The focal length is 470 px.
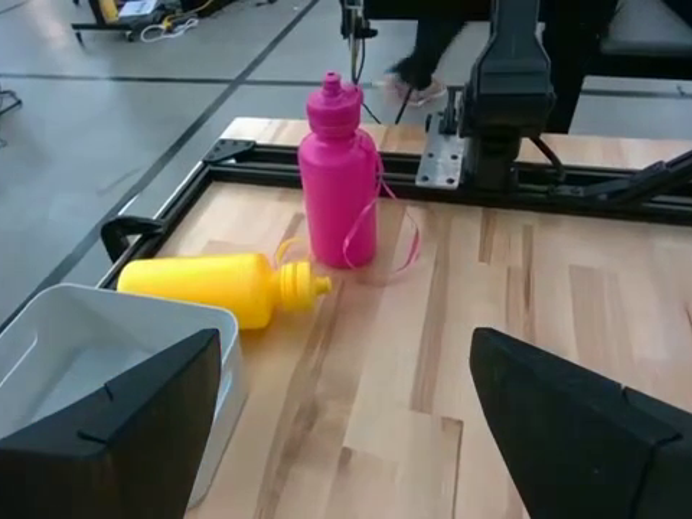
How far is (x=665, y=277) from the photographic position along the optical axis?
0.471 m

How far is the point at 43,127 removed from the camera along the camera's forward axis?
9.246 feet

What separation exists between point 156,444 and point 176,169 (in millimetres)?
2477

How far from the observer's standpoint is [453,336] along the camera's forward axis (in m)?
0.432

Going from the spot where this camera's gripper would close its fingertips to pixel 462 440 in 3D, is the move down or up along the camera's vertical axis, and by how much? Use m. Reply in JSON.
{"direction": "down", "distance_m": 0.118}

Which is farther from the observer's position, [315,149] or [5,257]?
[5,257]

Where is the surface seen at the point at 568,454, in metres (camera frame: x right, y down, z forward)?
(0.035, 0.031, 0.077)

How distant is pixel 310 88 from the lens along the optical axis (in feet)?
9.634

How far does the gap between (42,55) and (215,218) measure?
4360 millimetres

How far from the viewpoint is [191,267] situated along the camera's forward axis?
0.417 meters

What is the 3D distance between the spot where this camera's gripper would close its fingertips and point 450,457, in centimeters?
28.4

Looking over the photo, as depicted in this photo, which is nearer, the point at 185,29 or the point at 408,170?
the point at 408,170

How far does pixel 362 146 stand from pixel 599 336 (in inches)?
10.51

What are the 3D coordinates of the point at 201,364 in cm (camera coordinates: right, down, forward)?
(-2.8, 2.0, 8.7)

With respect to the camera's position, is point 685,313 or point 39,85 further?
point 39,85

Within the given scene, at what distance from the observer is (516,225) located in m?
0.539

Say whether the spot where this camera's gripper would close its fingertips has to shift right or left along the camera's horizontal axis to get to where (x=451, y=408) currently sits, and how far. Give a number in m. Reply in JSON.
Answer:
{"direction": "right", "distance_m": 0.083}

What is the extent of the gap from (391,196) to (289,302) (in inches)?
9.00

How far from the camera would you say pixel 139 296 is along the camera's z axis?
1.228 ft

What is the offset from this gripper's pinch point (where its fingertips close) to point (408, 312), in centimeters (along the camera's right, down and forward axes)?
(5.8, 3.1, 34.6)

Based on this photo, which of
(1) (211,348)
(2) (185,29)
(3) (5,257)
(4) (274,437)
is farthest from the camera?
(2) (185,29)

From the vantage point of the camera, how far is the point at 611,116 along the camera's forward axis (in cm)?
239.4

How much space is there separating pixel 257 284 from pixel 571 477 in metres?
0.352

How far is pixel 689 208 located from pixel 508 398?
0.541 meters

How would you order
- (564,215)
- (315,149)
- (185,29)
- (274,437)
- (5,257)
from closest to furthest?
(274,437) → (315,149) → (564,215) → (5,257) → (185,29)

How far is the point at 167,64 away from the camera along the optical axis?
3.421 metres

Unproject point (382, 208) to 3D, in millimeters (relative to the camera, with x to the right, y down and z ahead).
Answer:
(43, -62, 575)
